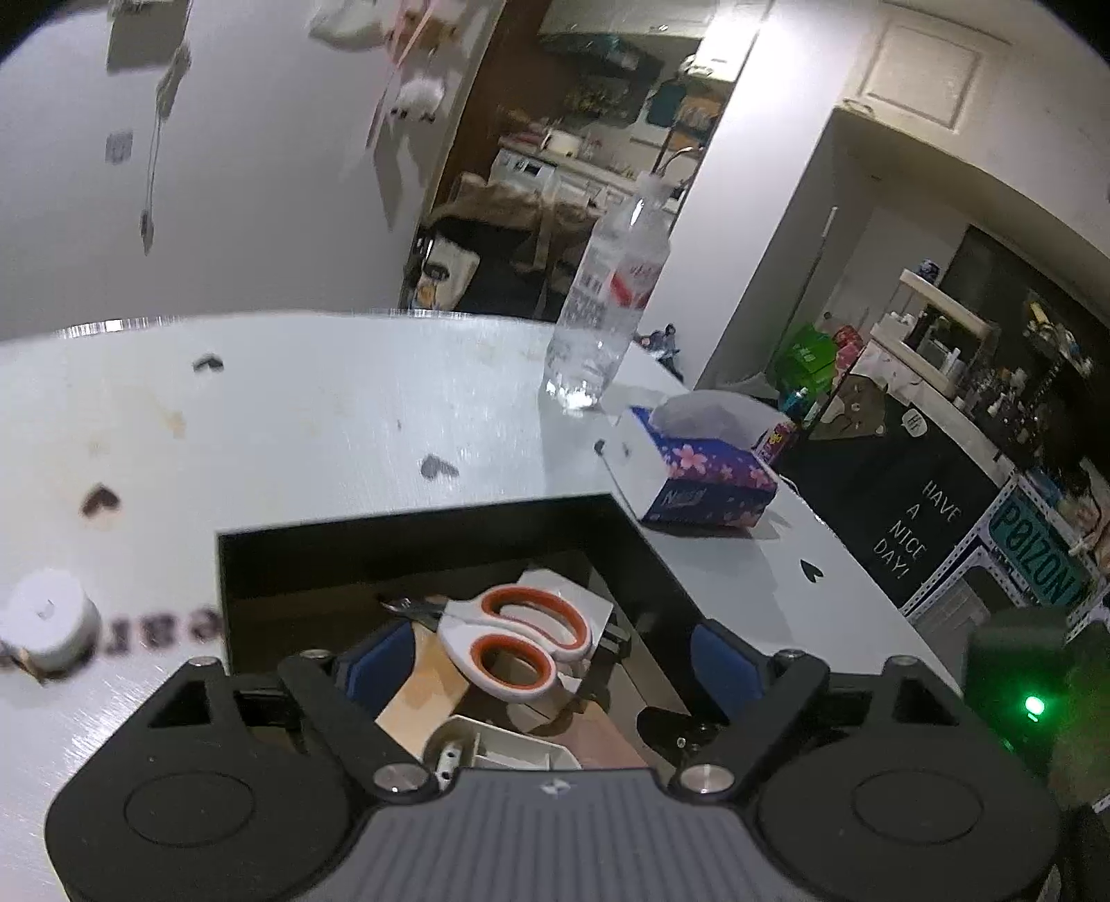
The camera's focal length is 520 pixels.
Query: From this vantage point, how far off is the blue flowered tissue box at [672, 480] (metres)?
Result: 0.349 m
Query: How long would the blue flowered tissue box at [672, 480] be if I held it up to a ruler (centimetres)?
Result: 14.1 cm
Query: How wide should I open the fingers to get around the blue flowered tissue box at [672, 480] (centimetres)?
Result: 6.7 cm
